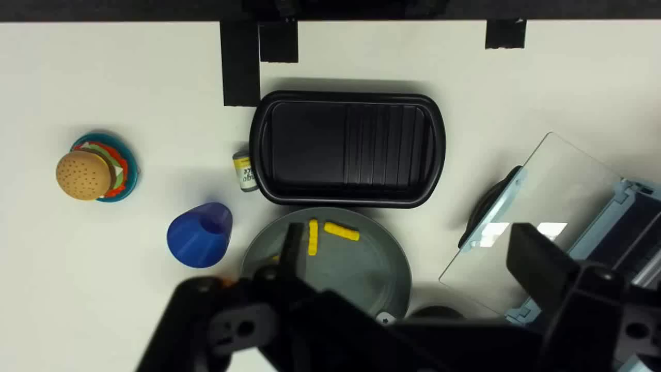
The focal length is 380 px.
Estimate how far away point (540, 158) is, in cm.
52.9
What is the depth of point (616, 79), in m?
0.497
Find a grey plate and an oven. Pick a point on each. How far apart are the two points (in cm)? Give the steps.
Grey plate: pixel (356, 266), depth ~ 58.1 cm
Oven: pixel (623, 235), depth ~ 49.2 cm
Offset across the image ~ 34.5 cm
Depth offset = 58.1 - 49.2 = 8.9 cm
Distance = sqrt(offset across the image**2 + depth offset**2) = sqrt(34.5**2 + 8.9**2) = 35.6 cm
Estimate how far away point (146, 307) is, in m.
0.617
